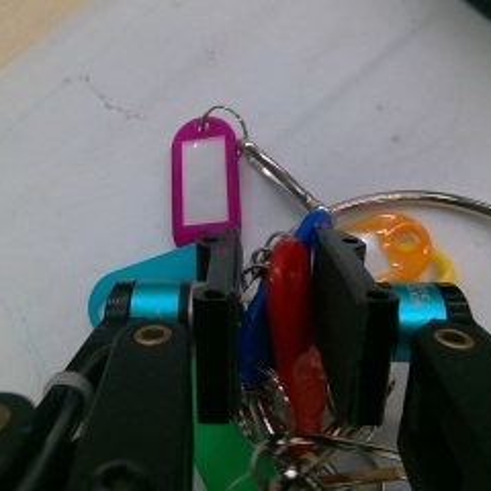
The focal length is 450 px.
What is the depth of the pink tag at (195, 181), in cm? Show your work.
Physical size ≈ 2.1 cm
Edge pixels: (172, 181), (238, 181)
Size in the image = 238 - 172 = 66 px
Distance from the camera = focal length × physical size / size in the image = 450 × 2.1 / 66 = 14.3 cm
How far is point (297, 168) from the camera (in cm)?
14.2
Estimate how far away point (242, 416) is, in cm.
8.9
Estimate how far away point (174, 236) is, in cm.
14.0
